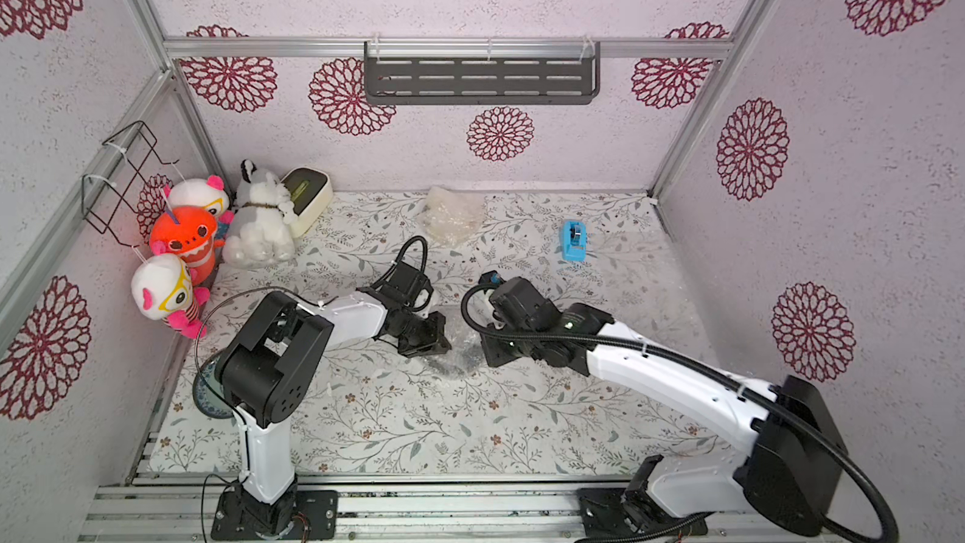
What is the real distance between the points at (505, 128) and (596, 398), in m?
0.654
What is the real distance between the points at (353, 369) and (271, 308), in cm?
43.2
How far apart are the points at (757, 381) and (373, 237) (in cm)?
84.5
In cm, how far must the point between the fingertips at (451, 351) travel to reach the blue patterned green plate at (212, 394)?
51.7
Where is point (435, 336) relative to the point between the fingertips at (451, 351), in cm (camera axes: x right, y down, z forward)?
-3.4, -5.0, -9.2
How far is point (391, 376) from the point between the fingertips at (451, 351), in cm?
13.1
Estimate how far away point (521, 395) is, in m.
0.892
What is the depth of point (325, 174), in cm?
119.1
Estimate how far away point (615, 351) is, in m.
0.530
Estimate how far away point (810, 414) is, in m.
0.429
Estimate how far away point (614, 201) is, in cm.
123.1
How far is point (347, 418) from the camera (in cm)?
86.3
